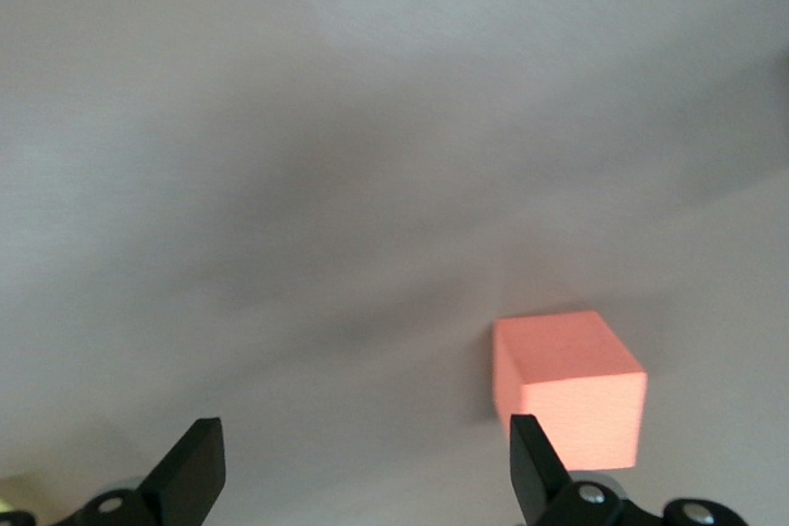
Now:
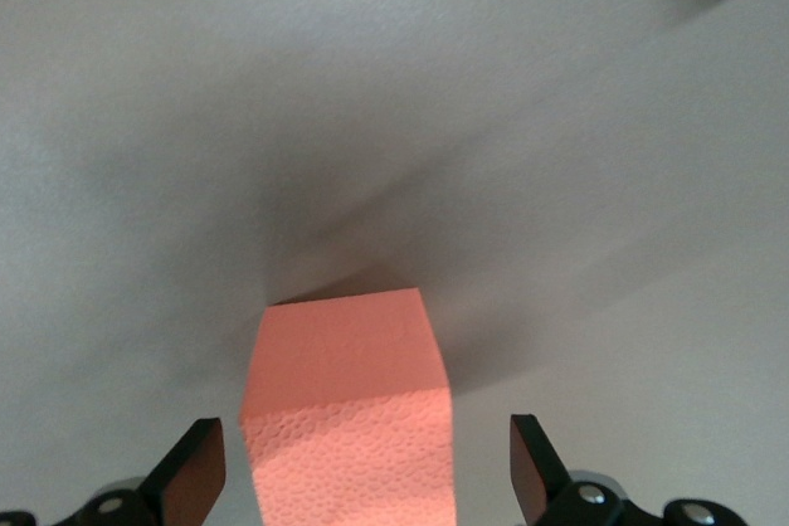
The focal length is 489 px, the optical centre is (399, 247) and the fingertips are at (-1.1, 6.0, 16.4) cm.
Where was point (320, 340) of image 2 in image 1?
[547, 342]
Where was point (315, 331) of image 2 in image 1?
[541, 336]
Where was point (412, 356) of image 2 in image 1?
[612, 353]
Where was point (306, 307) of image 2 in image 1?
[525, 321]
